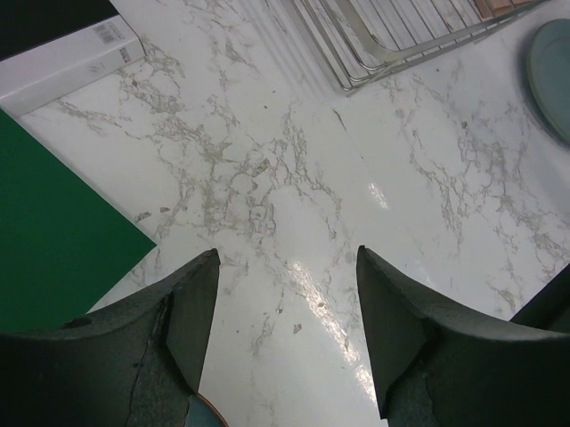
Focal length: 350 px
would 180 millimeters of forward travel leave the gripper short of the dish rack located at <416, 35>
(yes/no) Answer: Yes.
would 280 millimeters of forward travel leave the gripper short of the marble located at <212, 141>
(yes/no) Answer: No.
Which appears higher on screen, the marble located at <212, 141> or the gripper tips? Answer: The marble located at <212, 141>.
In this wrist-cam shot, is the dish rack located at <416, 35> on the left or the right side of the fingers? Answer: right
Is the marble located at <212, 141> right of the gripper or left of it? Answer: left
